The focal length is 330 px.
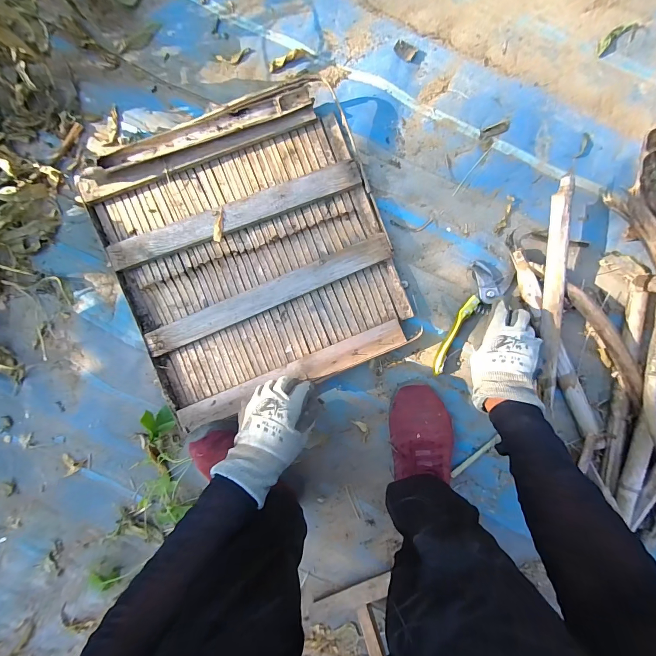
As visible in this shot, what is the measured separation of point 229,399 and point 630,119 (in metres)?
0.72

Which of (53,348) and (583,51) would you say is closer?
(583,51)

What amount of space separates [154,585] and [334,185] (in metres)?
0.50

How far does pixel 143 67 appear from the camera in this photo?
513 millimetres

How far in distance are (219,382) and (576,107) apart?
67.1 centimetres

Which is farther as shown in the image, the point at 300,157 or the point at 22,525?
the point at 22,525

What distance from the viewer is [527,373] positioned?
1.346 ft

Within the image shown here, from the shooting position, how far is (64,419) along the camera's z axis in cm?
56.3

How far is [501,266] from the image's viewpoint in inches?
19.56

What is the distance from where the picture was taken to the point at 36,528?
1.847 feet

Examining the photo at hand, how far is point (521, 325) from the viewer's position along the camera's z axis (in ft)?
1.41

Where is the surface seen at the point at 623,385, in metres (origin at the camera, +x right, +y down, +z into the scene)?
(0.438, 0.085, 0.483)

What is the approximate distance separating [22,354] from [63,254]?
0.19 metres

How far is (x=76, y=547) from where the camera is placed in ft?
1.89

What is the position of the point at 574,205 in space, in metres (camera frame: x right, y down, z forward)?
(0.368, -0.183, 0.487)

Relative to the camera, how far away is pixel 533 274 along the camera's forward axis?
1.534 feet

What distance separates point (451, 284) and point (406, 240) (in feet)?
0.33

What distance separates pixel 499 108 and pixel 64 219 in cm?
70.0

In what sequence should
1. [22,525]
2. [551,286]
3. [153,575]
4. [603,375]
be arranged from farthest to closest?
[22,525]
[603,375]
[551,286]
[153,575]

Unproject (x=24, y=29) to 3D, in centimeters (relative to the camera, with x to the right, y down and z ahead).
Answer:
(-36.6, -35.9, 39.4)

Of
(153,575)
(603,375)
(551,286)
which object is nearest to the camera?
(153,575)

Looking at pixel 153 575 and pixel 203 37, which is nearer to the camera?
pixel 153 575

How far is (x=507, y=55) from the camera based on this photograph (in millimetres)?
480
